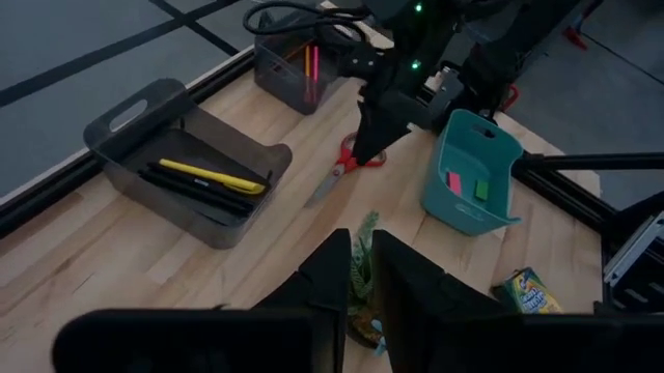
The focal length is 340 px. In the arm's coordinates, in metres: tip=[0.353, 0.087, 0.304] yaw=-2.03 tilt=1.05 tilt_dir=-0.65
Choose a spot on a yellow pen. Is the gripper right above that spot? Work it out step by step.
Yellow pen: pixel (239, 184)
Going straight down, the gripper lands: below the picture
Offset right in the picture ~ -0.052 m
Offset up in the picture ~ 0.227 m
Picture right, in the arm's axes = (cos(yaw), sin(yaw)) = (cos(-2.03), sin(-2.03)) = (-0.443, -0.896)
Picture up, in the arm's axes = (-sin(yaw), cos(yaw)) = (0.896, -0.443)
Move = offset right * picture right + offset up * picture up = -0.052 * (-0.443, -0.896) + 0.227 * (0.896, -0.443) = (0.226, -0.054) m
Target = tip + move = (0.353, 0.087) + (0.226, -0.054) = (0.579, 0.033) m
Length of the move = sqrt(0.226**2 + (-0.054)**2) = 0.232 m
Lined up (within 0.02 m)? 0.232 >= 0.02, so no
